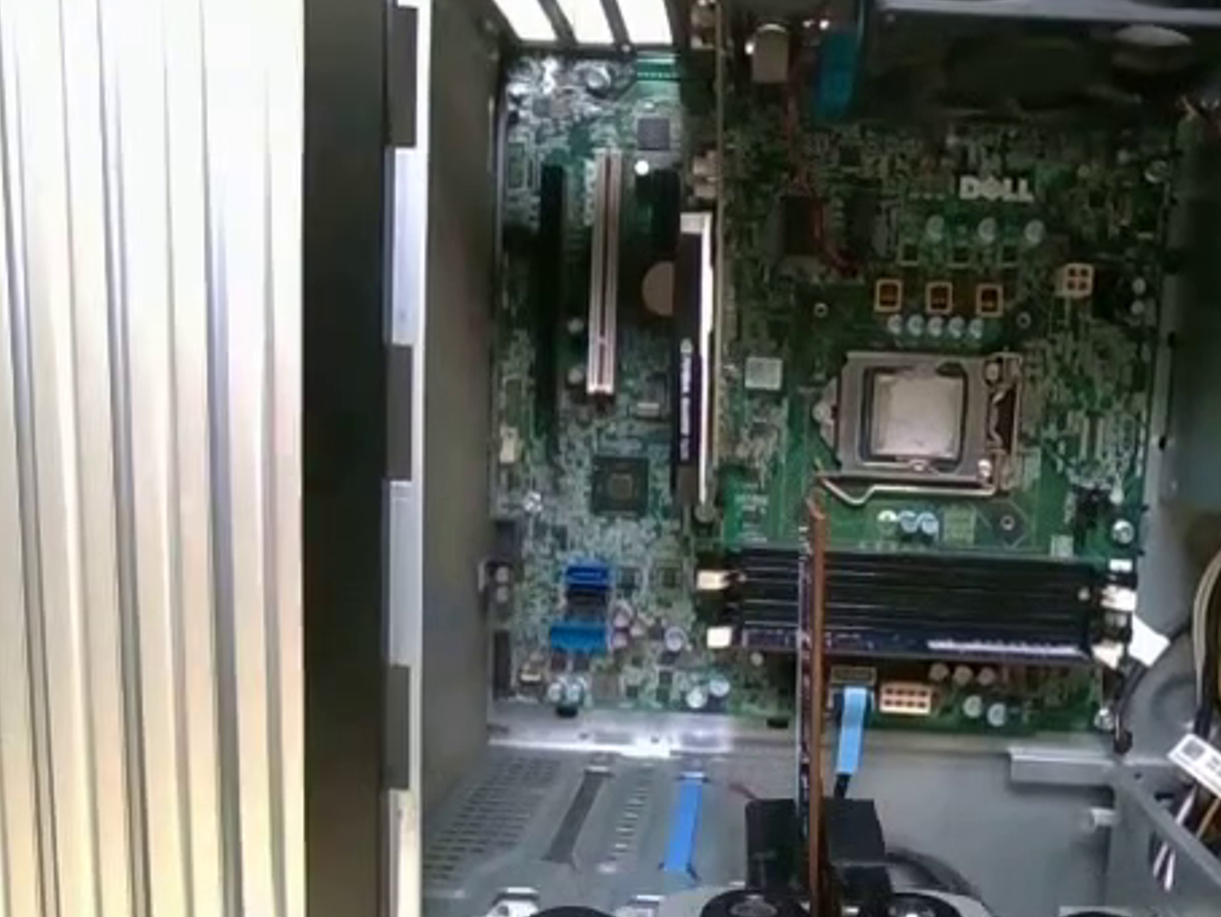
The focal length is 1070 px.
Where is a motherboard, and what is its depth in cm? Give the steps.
Position in the image: (773, 310)
Opposite edges: (495, 379), (1148, 412)
Apparent size = √((1148 - 495)² + (412 - 379)²) = 654 px
Real size ≈ 24.3 cm
Distance from the camera = focal length · real size / apparent size = 1070 · 24.3 / 654 = 39.8 cm
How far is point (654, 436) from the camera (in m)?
0.400
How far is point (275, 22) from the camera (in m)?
0.397
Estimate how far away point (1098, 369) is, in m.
0.392
